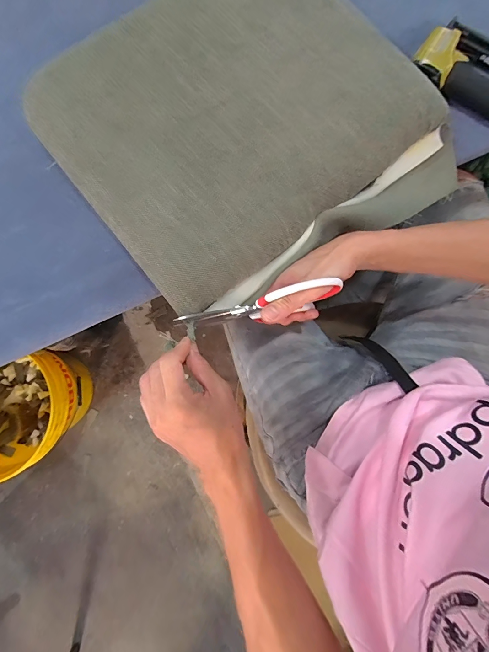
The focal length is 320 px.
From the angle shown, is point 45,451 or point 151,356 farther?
point 151,356

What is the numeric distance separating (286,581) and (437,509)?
15.1 centimetres

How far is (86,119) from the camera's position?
1.052 ft

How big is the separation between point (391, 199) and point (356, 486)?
1.126 ft

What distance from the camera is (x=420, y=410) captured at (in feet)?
1.360

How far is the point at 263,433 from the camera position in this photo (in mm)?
521

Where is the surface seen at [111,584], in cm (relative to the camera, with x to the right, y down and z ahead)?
(-40.0, 73.5, 98.0)

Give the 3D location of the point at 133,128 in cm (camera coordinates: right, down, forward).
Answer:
(-13.3, -23.6, 33.2)

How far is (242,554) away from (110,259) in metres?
0.350

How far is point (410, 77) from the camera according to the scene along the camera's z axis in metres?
0.398

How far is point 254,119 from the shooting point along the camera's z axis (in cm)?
36.3

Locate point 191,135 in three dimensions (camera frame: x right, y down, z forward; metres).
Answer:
(-0.065, -0.231, 0.346)

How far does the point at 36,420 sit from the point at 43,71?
2.874 feet

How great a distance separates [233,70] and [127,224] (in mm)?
242

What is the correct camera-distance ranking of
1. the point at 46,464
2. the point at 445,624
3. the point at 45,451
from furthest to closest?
the point at 46,464 → the point at 45,451 → the point at 445,624

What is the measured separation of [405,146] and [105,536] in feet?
4.039

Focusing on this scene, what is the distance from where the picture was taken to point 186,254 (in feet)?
1.104

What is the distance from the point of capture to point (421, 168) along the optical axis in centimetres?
44.3

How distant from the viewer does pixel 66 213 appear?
0.372 m

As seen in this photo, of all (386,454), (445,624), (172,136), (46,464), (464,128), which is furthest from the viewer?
(46,464)

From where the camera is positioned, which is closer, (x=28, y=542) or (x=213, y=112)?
(x=213, y=112)

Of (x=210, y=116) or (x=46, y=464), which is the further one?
(x=46, y=464)

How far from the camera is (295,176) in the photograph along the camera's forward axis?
14.66 inches
